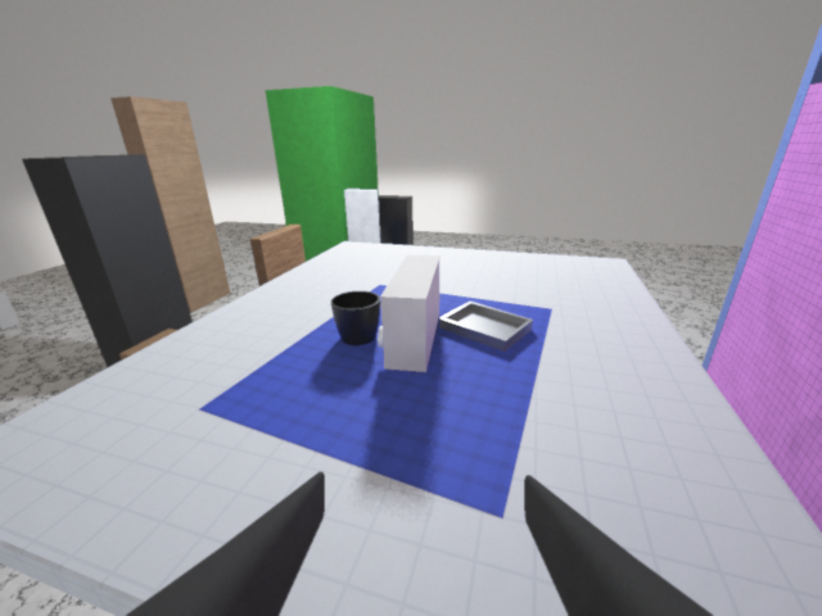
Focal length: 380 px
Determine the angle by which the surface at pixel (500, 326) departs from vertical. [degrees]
89 degrees
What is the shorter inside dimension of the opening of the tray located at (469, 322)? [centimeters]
6 cm
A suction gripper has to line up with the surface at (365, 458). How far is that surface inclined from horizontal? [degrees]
0 degrees
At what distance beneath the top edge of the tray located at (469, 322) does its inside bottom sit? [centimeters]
1 cm
